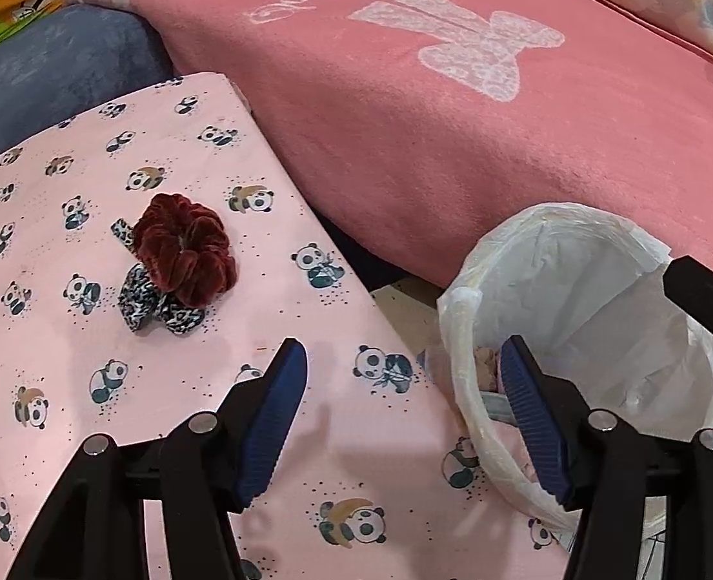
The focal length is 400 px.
What's the camera depth reading for the white liner at pixel [590, 271] in cm?
Answer: 31.4
Which is closer to where the photo was taken from, the dark red scrunchie at pixel [184, 258] or the pink blanket at pixel [461, 129]?
Answer: dark red scrunchie
Under 19 centimetres from the camera, the surface at [679, 150]?
Answer: No
Relative to the camera, is the surface at [410, 138] nearer than the surface at [448, 337]?
Answer: No
Could you work out the distance between the surface at [448, 337] and the pink blanket at pixel [461, 129] in cm?
Answer: 18.9
How much larger is the depth of the surface at [666, 6] than that of the surface at [429, 513] in cm?
Answer: 27.9
